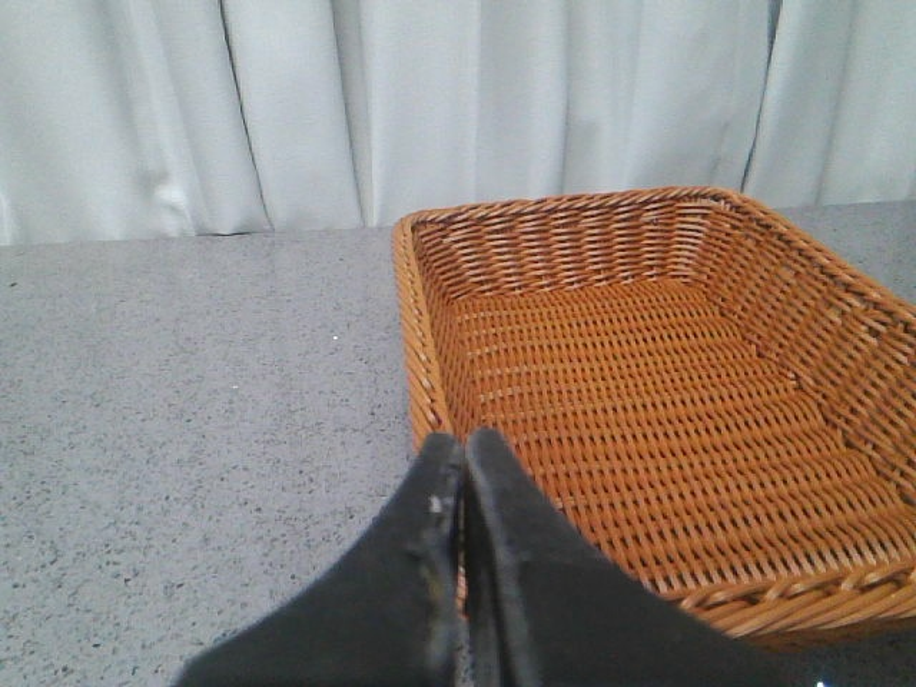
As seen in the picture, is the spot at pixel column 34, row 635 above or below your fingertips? Below.
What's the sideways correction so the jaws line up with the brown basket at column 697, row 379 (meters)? 0.133m right.
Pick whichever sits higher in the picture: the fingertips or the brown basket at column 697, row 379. The brown basket at column 697, row 379.
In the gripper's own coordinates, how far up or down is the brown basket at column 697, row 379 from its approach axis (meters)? 0.095m down.
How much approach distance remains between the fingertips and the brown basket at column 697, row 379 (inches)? 9.7in.
